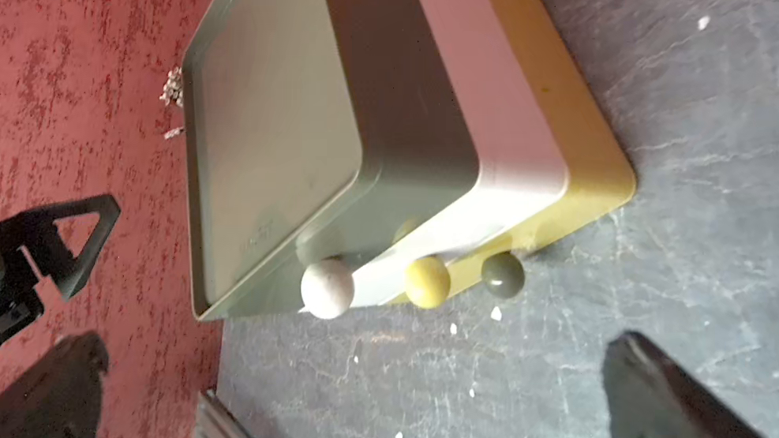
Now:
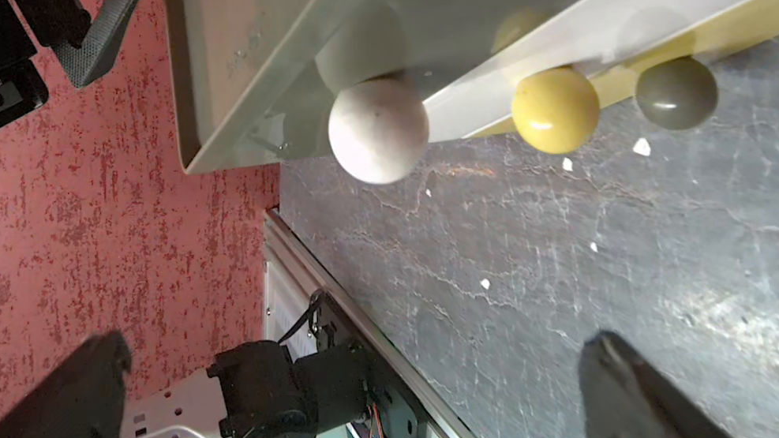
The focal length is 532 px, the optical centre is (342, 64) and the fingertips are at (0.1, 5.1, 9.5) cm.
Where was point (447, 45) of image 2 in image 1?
[367, 240]
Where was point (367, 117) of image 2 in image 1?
[323, 279]
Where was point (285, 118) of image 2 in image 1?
[271, 285]
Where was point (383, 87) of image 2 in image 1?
[332, 263]
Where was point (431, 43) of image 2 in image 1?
[359, 239]
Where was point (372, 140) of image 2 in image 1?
[326, 292]
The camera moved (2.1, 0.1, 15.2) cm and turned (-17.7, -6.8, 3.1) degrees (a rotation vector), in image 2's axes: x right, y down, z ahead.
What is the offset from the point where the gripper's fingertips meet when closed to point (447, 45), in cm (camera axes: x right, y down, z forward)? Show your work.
Match in image 1: (367, 240)
Lens distortion: small, but non-square pixels can throw off triangulation
Depth ≈ 13.3 cm
Right of the camera = (x − centre x) × depth ÷ focal length = (447 − 342) × 13.3 ÷ 532 = 2.6 cm
Down from the camera = (y − centre y) × depth ÷ focal length = (45 − 64) × 13.3 ÷ 532 = -0.5 cm
Offset = (right, down, depth) − fingertips = (2.6, -0.5, 13.3) − (0.1, 5.1, 9.5) = (2.5, -5.6, 3.8) cm
Is that point where the fingertips would close? no
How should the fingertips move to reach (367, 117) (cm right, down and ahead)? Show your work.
Match in image 1: (323, 279)
Lens distortion: small
Without the rotation = (323, 279) rotated by (17.7, 6.8, -3.1) degrees = (392, 103)
Parallax in x = 392 − 367 = 25 px
Pixels from centre = 392 − 342 = 50 px
Depth = (focal length × move right − pixels from centre × move ahead) ÷ parallax = (532 × 2.1 − 50 × 15.2) ÷ 25 = (1117.2 − 760) ÷ 25 = 357.2 ÷ 25 = 14.3 cm
Right of the camera = (x − centre x) × depth ÷ focal length = (367 − 342) × 14.3 ÷ 532 = 0.7 cm
Down from the camera = (y − centre y) × depth ÷ focal length = (117 − 64) × 14.3 ÷ 532 = 1.4 cm
Offset = (right, down, depth) − fingertips = (0.7, 1.4, 14.3) − (0.1, 5.1, 9.5) = (0.6, -3.7, 4.8) cm
Is that point where the fingertips would close? no
